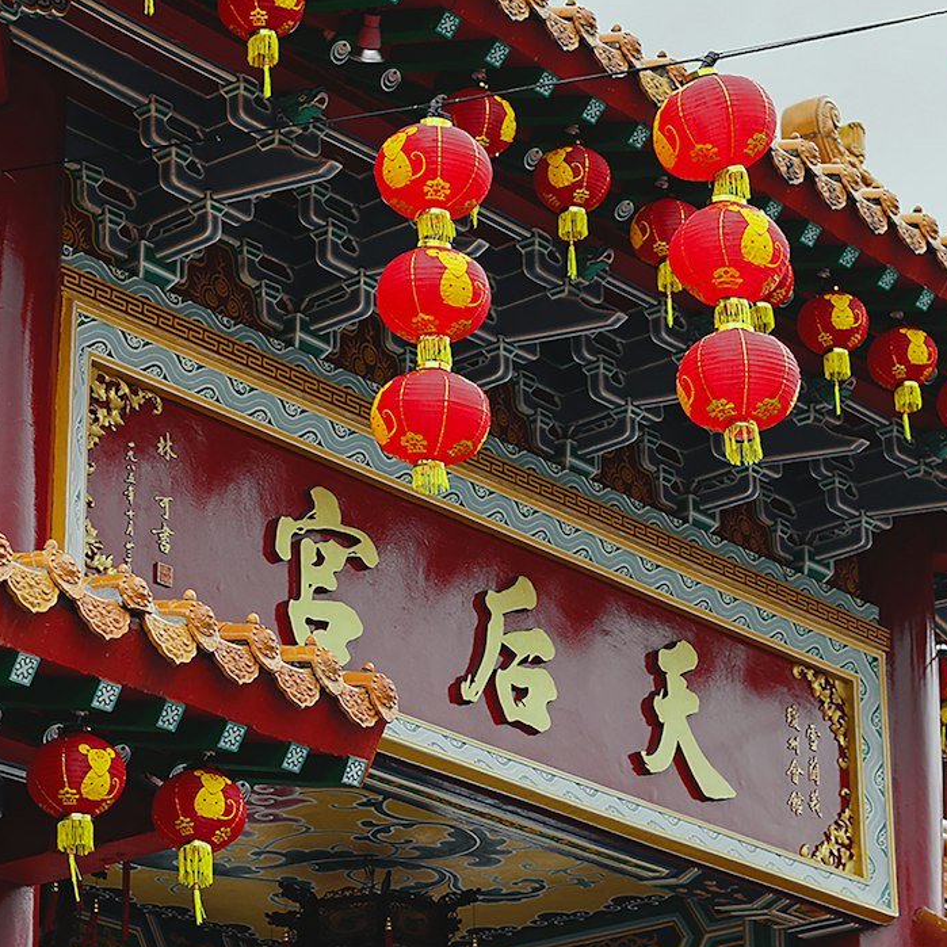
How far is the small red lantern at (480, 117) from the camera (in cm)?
855.5
